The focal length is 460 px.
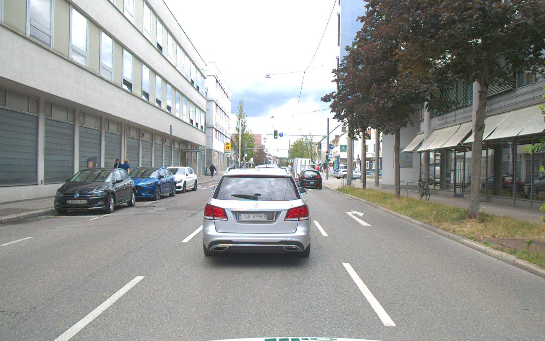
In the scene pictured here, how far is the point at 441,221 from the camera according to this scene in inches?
510

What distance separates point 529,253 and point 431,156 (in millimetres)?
26077

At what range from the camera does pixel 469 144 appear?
2310 centimetres

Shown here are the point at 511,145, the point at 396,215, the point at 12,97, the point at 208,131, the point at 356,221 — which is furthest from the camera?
the point at 208,131

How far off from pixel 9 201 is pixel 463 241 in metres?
15.3

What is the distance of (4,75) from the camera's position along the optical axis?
14.7 metres

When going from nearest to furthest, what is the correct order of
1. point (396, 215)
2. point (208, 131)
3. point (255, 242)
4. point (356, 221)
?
point (255, 242), point (356, 221), point (396, 215), point (208, 131)

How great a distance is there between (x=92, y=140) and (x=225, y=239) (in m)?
19.7

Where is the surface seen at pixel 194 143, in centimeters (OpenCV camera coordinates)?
(-905, -255, 5008)

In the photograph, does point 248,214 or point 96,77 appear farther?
point 96,77

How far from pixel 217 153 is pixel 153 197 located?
4841 cm

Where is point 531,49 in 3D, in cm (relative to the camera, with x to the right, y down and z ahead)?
(675, -298, 1215)

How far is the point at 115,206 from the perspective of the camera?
50.5 ft

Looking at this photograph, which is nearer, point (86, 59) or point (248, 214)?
point (248, 214)

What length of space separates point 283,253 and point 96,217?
8891 mm

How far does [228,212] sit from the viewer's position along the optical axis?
694 centimetres

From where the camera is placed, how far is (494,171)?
22.7m

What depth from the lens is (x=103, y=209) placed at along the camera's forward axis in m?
14.5

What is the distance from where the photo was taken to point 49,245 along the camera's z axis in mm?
9097

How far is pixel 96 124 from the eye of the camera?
970 inches

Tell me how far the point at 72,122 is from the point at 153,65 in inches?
454

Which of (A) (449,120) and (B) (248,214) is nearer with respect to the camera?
(B) (248,214)

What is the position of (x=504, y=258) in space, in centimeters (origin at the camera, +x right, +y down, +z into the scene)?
(421, 160, 847)
